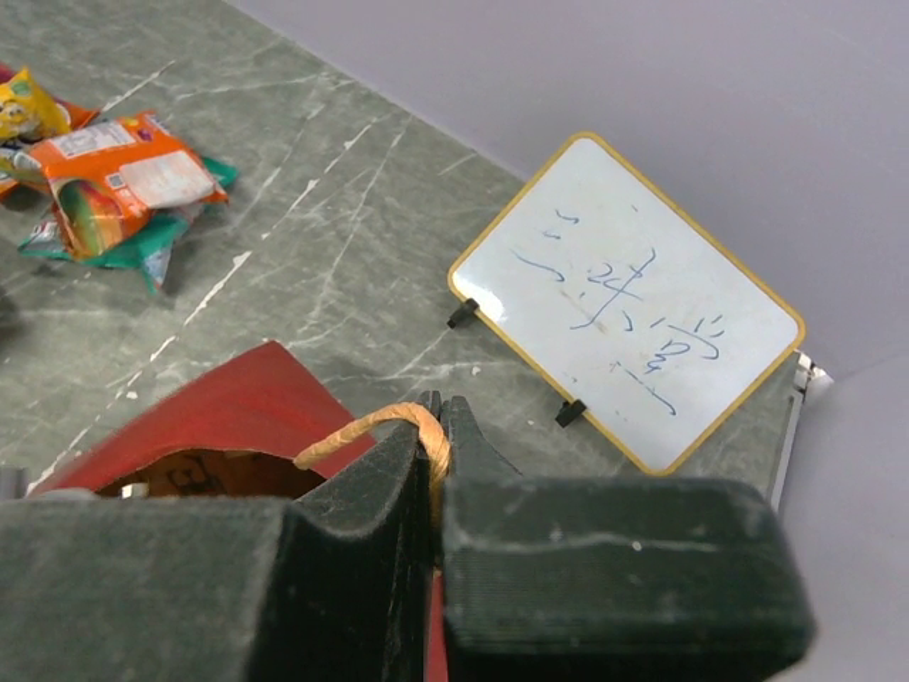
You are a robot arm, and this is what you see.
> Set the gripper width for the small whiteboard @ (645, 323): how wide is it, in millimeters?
Approx. 209 mm.
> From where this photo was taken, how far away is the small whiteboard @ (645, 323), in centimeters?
Approx. 54.8 cm.
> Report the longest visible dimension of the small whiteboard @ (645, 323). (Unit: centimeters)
Approx. 29.6 cm.
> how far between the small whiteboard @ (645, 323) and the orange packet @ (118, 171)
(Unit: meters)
Approx. 0.501 m.
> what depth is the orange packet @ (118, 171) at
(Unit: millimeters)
Approx. 482 mm.
